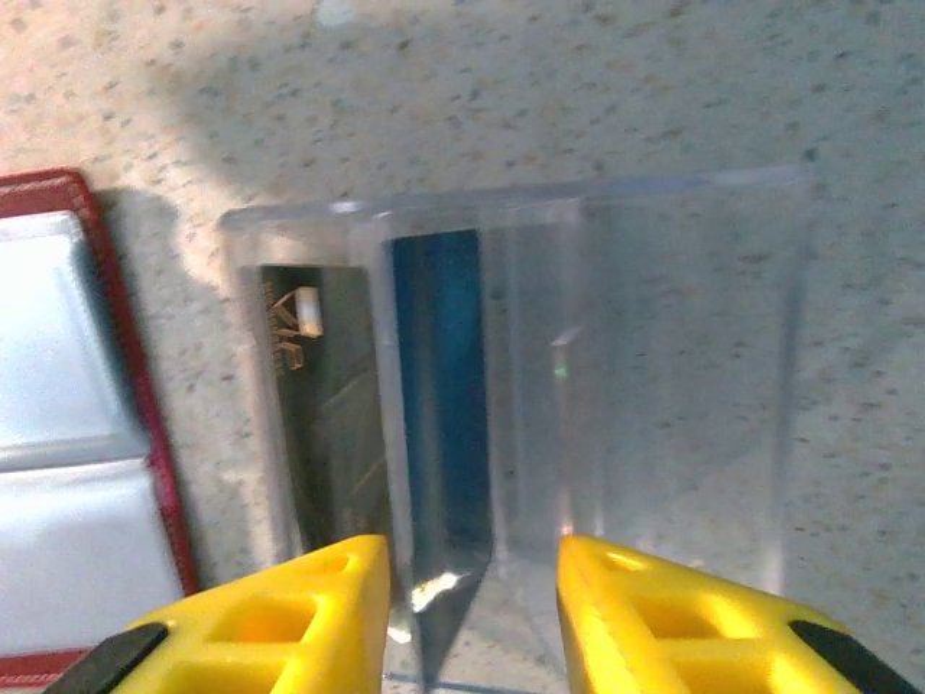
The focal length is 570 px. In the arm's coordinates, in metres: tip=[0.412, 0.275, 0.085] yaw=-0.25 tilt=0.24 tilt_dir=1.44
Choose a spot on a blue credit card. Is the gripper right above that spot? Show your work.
Blue credit card: pixel (441, 392)
Going straight down, the gripper lands at: (478, 436)
Error right in the picture ≈ -0.008 m
Error up in the picture ≈ 0.015 m
Picture right, in the arm's axes = (cos(yaw), sin(yaw)) = (cos(-0.25), sin(-0.25)) = (0.969, -0.247)
Picture up, in the arm's axes = (-sin(yaw), cos(yaw)) = (0.247, 0.969)
Move = error right × picture right + error up × picture up = -0.008 × (0.969, -0.247) + 0.015 × (0.247, 0.969) = (-0.004, 0.017) m
New position = tip + move = (0.412, 0.275) + (-0.004, 0.017) = (0.408, 0.292) m
Length of the move = √((-0.004)² + 0.017²) = 0.017 m
Lined up (within 0.02 m)? 0.017 < 0.02, so yes
